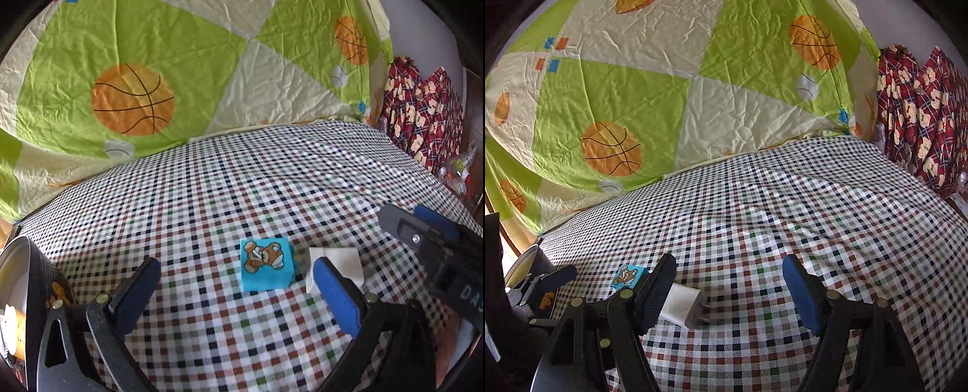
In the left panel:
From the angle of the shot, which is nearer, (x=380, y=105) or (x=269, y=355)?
(x=269, y=355)

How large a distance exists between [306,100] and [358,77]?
20.5cm

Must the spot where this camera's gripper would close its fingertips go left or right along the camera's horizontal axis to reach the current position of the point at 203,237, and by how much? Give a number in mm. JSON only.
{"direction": "left", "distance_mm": 34}

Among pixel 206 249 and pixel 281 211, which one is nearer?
pixel 206 249

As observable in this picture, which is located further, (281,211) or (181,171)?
(181,171)

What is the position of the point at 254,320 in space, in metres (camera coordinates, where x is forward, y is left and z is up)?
(0.121, -0.014, -0.088)

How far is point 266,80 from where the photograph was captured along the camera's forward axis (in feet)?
1.022

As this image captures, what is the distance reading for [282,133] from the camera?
1.194ft

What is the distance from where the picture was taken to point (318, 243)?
0.168 m

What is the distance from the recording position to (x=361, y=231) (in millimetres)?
169

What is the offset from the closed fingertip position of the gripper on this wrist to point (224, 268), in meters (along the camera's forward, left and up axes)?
(0.029, 0.010, -0.021)

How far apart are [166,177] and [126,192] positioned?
0.245ft

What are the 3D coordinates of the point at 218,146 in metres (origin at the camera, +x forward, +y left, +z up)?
(0.349, 0.036, 0.118)

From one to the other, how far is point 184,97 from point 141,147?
13.4 cm

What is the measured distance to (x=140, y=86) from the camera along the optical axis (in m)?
0.241

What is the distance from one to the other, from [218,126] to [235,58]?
0.494 feet

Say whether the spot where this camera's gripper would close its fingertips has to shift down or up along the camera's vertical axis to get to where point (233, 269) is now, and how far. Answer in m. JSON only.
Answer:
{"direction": "down", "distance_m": 0.022}

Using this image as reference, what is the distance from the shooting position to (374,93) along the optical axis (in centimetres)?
40.6

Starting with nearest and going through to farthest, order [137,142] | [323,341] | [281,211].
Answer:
[323,341]
[281,211]
[137,142]

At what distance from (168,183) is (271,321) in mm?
234

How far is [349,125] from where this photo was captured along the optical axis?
38.0 centimetres

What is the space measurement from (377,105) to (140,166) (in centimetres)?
76.6

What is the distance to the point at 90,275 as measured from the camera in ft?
0.500

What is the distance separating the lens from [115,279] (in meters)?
0.151

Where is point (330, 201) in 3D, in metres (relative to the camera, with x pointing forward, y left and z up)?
(0.208, -0.118, 0.007)

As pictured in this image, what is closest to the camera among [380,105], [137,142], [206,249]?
[206,249]

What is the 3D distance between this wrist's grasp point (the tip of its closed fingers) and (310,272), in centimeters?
6.2
